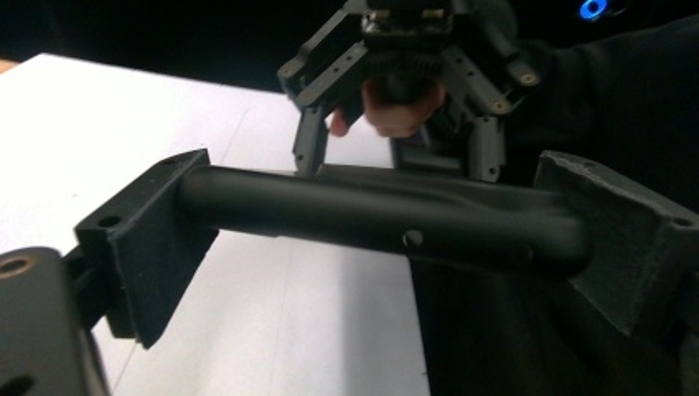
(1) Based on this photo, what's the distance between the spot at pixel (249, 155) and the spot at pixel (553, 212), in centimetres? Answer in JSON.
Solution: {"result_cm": 37.8}
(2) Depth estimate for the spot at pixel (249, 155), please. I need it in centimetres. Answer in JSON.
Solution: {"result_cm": 41.5}
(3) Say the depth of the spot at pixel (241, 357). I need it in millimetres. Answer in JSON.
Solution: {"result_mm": 243}
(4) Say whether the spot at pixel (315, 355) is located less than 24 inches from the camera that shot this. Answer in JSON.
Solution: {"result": true}
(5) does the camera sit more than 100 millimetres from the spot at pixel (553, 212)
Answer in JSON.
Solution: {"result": false}
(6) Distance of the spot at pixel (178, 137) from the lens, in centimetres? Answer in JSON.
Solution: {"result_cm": 41.5}
